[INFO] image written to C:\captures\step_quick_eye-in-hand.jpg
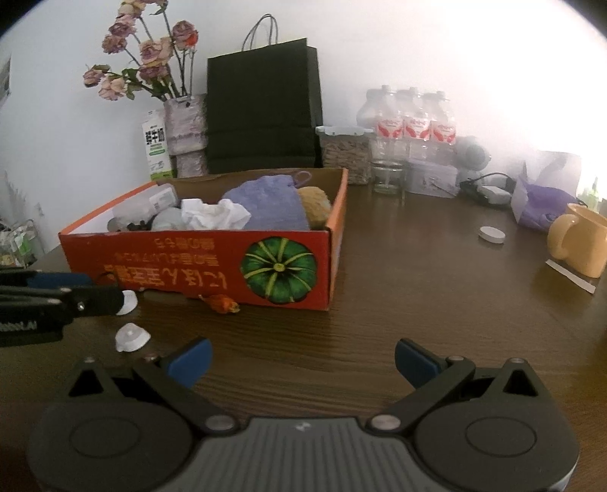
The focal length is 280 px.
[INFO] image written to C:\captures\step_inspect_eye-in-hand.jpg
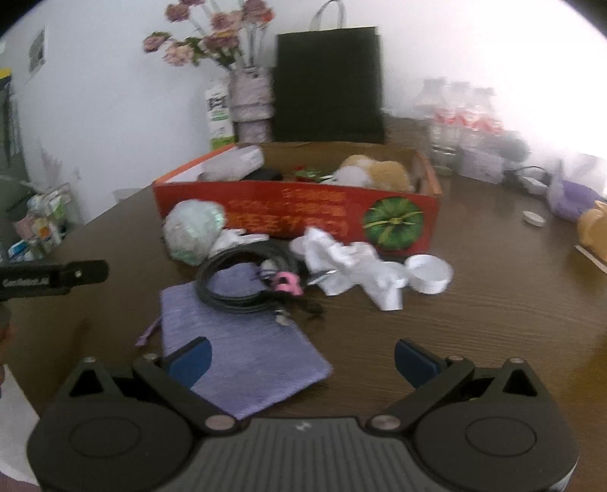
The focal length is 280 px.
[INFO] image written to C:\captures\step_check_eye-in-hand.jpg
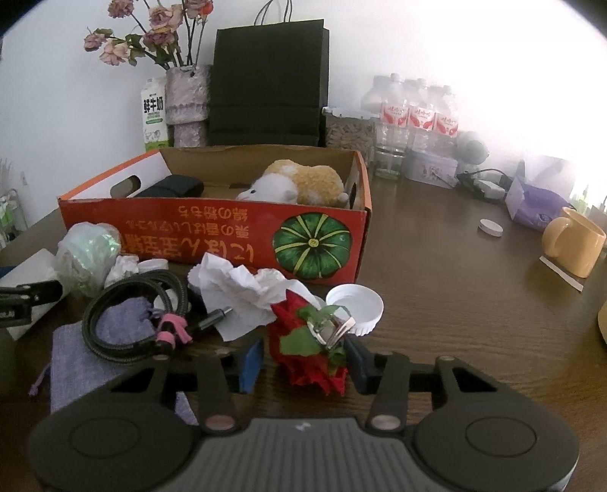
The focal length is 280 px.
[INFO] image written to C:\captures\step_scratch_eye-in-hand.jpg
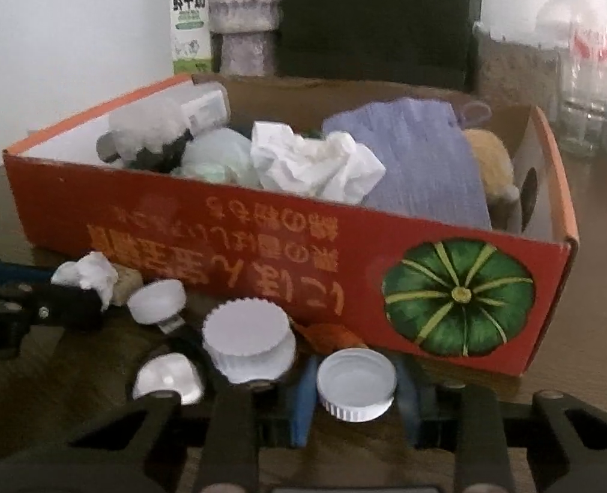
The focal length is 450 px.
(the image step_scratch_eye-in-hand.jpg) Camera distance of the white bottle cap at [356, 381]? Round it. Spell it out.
Fourteen centimetres.
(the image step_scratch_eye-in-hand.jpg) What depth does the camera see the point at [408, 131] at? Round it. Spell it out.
Twenty-seven centimetres.
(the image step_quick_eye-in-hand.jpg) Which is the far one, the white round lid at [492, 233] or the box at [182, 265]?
The white round lid.
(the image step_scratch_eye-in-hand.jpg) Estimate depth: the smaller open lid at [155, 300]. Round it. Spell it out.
Twenty-one centimetres.
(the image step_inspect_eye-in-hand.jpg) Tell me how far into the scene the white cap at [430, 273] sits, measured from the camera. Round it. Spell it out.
Twenty-four centimetres.
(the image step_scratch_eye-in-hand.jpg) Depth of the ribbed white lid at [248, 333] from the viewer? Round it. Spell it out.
Nineteen centimetres.
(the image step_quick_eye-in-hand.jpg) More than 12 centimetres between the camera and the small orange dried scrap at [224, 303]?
Yes.
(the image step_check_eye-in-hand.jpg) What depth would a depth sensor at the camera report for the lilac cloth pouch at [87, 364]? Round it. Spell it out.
Fifteen centimetres.
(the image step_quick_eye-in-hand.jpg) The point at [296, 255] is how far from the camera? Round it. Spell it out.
Twenty centimetres.
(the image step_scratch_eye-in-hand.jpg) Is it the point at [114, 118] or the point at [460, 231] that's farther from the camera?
The point at [114, 118].
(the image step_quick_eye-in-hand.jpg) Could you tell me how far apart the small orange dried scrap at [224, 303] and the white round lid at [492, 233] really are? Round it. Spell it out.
Thirty-six centimetres.
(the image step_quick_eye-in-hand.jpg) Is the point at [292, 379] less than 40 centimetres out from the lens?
Yes.
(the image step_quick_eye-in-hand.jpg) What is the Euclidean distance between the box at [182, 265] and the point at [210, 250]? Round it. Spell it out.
Four centimetres.
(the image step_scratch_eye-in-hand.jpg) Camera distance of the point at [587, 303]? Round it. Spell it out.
Twenty-two centimetres.
